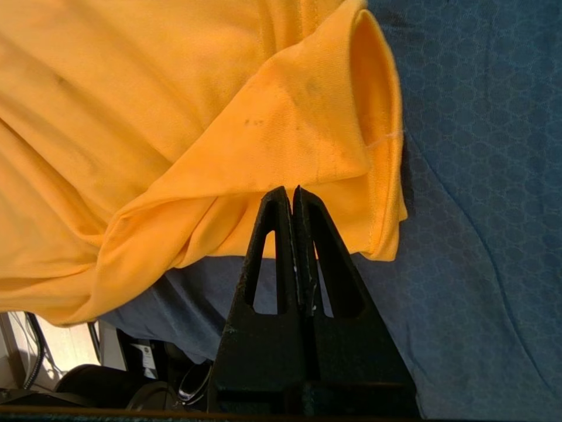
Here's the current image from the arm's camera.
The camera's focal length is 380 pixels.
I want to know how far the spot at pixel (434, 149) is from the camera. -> Around 6.6 inches.
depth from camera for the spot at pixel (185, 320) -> About 10.3 inches from the camera.
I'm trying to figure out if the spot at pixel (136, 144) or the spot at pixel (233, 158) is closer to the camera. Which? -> I'd say the spot at pixel (233, 158).
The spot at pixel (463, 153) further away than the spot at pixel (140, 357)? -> No
